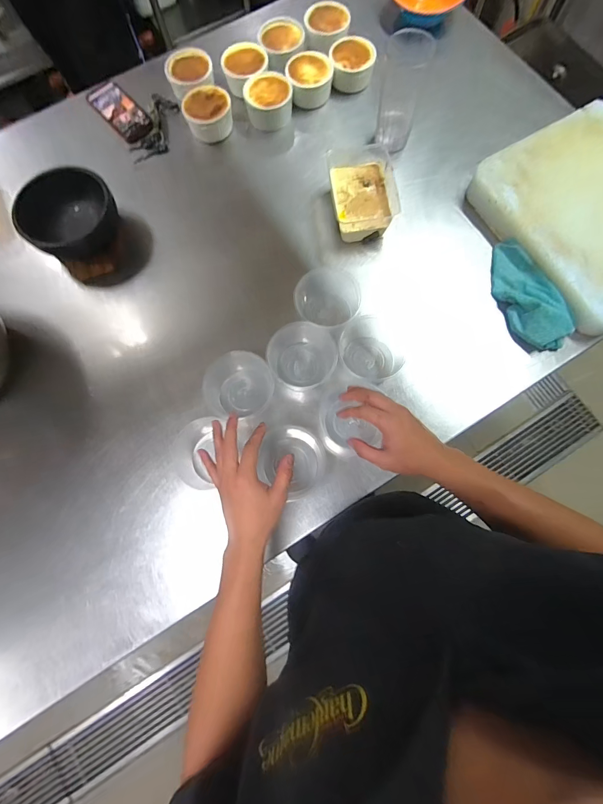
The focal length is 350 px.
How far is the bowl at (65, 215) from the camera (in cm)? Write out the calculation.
Opposite edges: (11, 215), (119, 215)
Actual size parallel to the image plane ≈ 20.9 cm
Size in the image = 119 − 11 = 108 px
Distance = focal length × actual size / size in the image = 350 × 20.9 / 108 = 67.7 cm
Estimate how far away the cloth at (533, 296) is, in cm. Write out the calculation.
Opposite edges: (499, 242), (554, 351)
Actual size parallel to the image plane ≈ 22.5 cm
Size in the image = √((554 − 499)² + (351 − 242)²) = 122 px
Distance = focal length × actual size / size in the image = 350 × 22.5 / 122 = 64.5 cm
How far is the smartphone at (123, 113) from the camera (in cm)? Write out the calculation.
Opposite edges: (96, 87), (145, 137)
Actual size parallel to the image plane ≈ 15.6 cm
Size in the image = √((145 − 96)² + (137 − 87)²) = 70 px
Distance = focal length × actual size / size in the image = 350 × 15.6 / 70 = 78.0 cm
